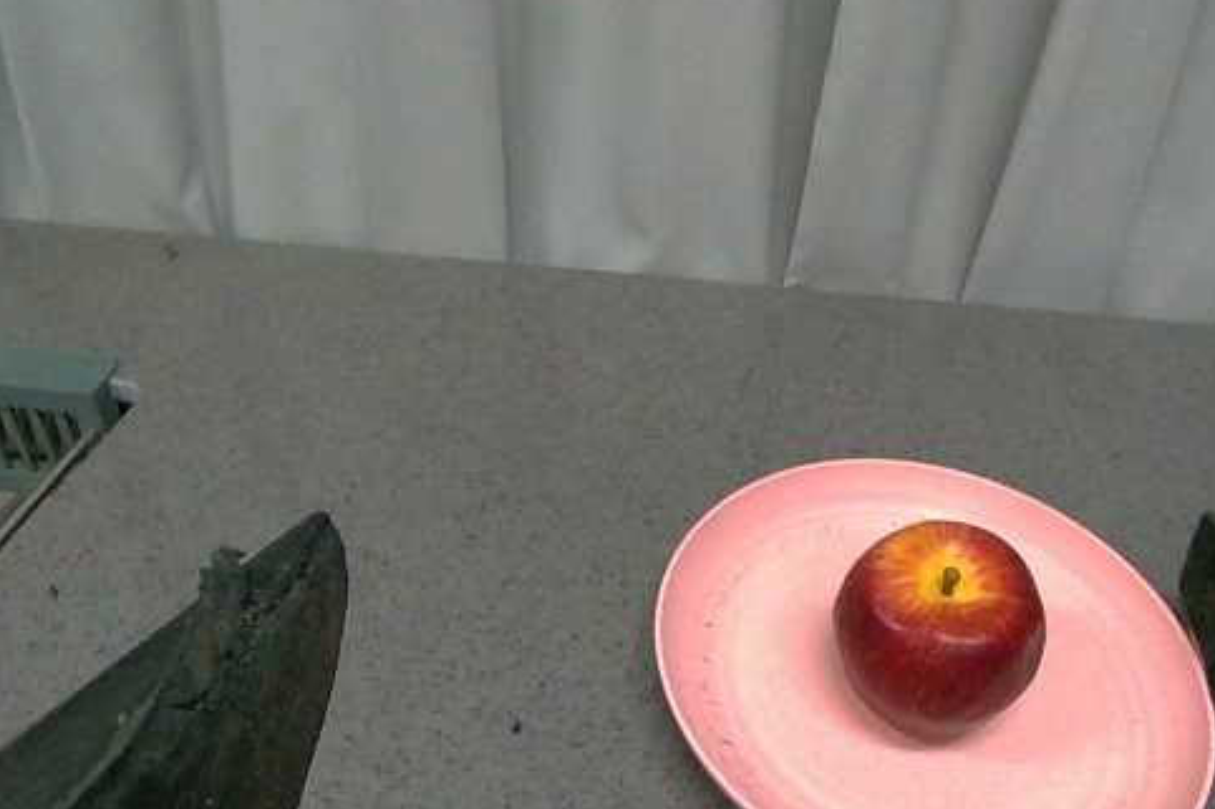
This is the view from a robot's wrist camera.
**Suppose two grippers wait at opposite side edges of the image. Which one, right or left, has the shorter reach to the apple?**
Right.

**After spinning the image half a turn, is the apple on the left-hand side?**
Yes.

